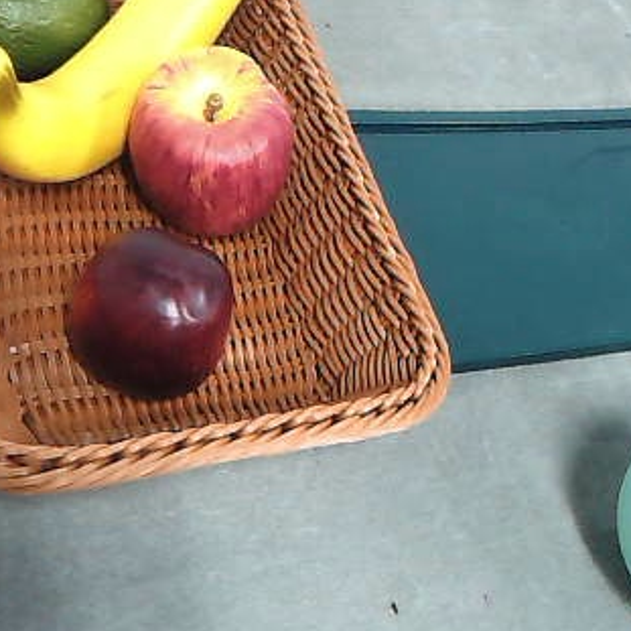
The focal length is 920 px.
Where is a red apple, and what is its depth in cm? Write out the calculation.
Position in the image: (214, 120)
Endpoints: (211, 47), (211, 234)
Size in the image = 234 − 47 = 187 px
Physical size ≈ 7.5 cm
Distance from the camera = focal length × physical size ÷ size in the image = 920 × 7.5 ÷ 187 = 36.9 cm
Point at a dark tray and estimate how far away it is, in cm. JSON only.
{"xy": [569, 232], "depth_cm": 51.8}
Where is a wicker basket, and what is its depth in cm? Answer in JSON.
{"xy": [335, 358], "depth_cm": 40.8}
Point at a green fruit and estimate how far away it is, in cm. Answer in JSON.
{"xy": [37, 7], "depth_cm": 39.7}
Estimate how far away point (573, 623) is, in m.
0.406
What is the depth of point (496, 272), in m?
0.485
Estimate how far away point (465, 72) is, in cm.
55.7
